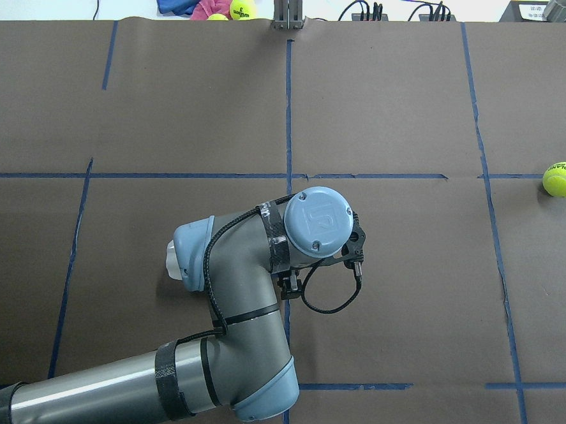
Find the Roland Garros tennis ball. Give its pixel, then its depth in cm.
(561, 179), 83.6 cm
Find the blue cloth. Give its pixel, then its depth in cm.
(166, 7), 117.6 cm
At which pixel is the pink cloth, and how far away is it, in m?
(205, 8), 1.158 m
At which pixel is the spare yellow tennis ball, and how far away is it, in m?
(240, 9), 1.123 m
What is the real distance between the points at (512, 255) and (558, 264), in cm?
8.4
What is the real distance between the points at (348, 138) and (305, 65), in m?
0.20
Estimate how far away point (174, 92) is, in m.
0.97
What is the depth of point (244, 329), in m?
0.46
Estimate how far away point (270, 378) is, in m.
0.46
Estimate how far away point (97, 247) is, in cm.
83.8
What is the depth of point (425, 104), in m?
0.97
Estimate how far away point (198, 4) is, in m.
1.16
